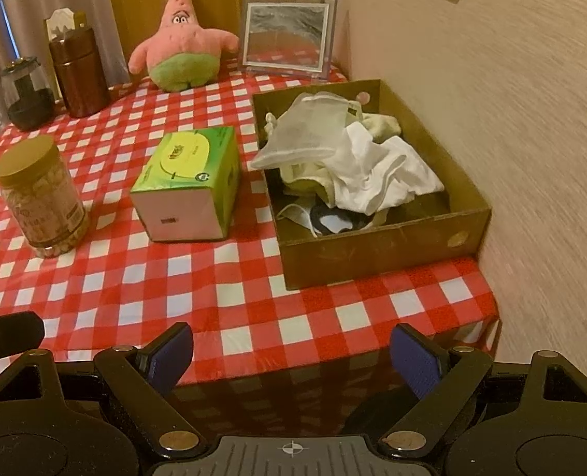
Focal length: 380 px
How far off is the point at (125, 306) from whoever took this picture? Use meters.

Somewhere near 0.376 meters.

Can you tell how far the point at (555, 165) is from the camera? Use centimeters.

It's about 24.1 centimeters away.

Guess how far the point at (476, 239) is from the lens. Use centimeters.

Somewhere near 37.0 centimeters.

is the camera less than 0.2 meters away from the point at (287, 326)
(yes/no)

No.

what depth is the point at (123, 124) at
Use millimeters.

I'd estimate 687 millimeters.

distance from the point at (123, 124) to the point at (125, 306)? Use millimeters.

roughly 457 millimeters

